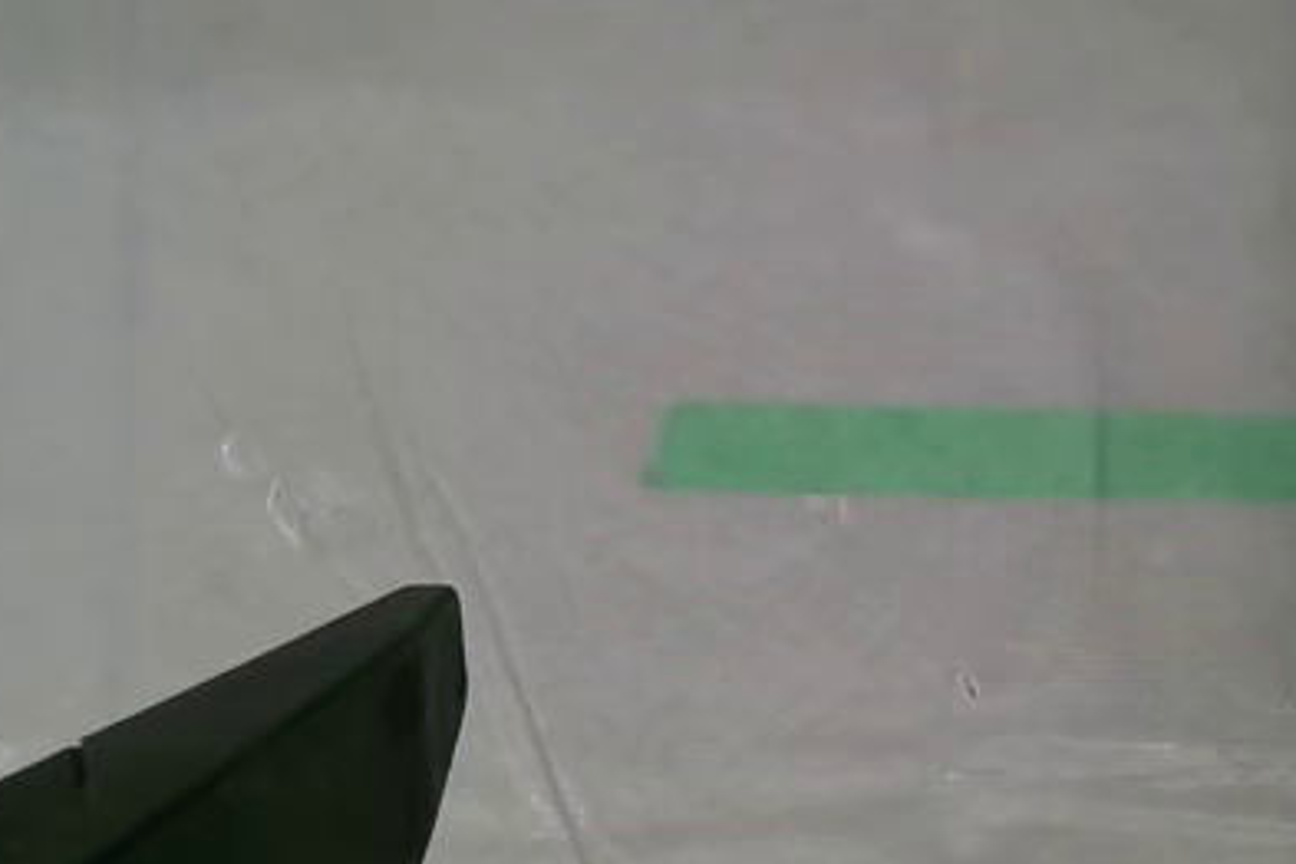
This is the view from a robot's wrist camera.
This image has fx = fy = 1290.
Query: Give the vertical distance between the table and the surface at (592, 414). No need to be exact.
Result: about 0 centimeters
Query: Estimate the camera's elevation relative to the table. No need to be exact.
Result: about 27 centimeters
